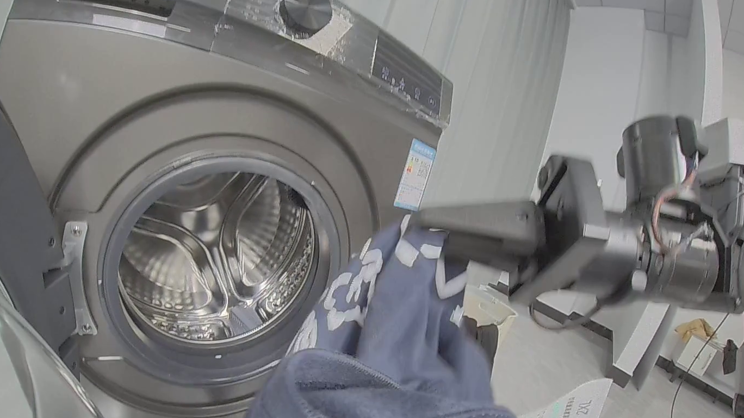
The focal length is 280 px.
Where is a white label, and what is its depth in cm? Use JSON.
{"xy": [420, 157], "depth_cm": 45.7}
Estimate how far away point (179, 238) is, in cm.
52.8
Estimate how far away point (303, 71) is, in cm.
28.5
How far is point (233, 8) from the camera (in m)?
0.208
